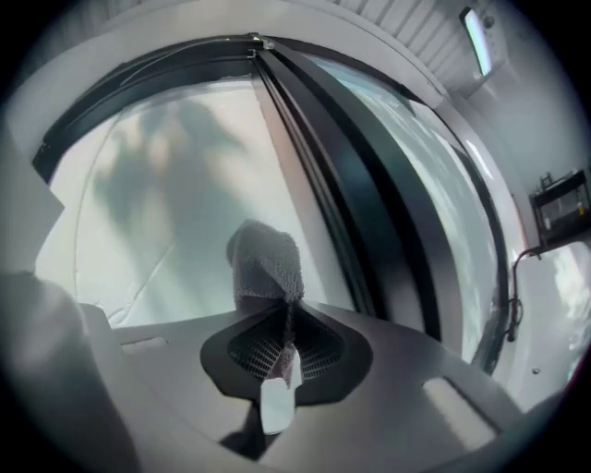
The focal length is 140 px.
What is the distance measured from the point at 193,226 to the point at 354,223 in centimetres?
15.4

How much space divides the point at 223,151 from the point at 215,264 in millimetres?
153

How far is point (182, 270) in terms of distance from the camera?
0.118 meters

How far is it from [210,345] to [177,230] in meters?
0.133

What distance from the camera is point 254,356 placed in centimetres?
6.6

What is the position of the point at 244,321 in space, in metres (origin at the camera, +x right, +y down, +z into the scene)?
(-0.028, 0.049, 0.068)

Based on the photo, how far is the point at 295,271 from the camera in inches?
4.01

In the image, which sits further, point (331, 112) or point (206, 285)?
point (206, 285)

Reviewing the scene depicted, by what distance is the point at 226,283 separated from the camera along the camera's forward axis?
0.410 ft

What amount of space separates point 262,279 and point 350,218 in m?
0.076

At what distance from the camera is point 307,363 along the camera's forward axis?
81 millimetres

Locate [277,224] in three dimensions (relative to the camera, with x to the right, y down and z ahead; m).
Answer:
(-0.018, -0.010, 0.152)

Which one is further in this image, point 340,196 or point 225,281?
point 225,281

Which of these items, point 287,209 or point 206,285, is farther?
point 287,209

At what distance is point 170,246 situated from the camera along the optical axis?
121 mm

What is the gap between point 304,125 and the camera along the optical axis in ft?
0.337

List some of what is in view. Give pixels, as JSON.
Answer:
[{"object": "white tag", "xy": [274, 403]}]

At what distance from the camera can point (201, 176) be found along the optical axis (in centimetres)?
14.9
